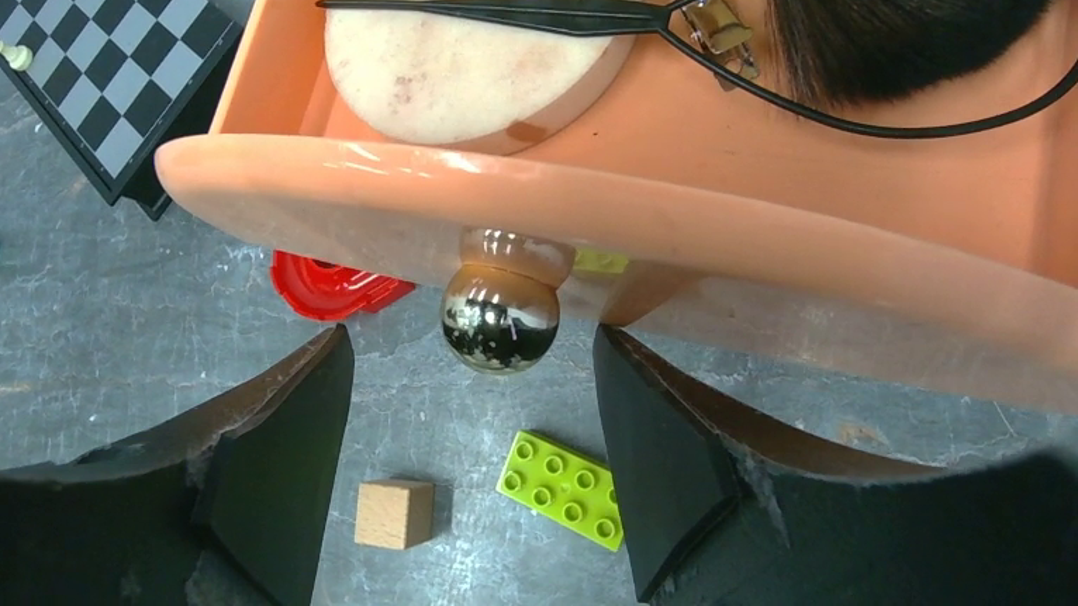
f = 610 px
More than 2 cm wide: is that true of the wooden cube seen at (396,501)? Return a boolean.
true

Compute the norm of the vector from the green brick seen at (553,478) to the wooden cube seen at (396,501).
8.1 cm

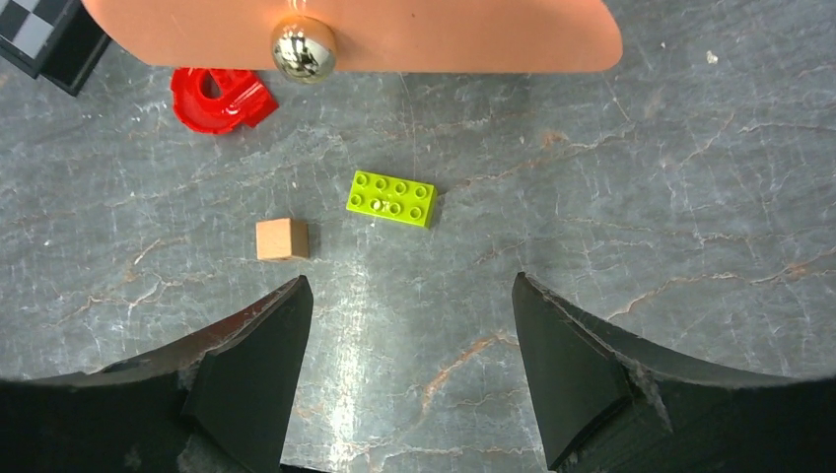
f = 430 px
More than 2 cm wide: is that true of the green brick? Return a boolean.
true

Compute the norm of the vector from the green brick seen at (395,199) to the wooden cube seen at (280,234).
9.2 cm

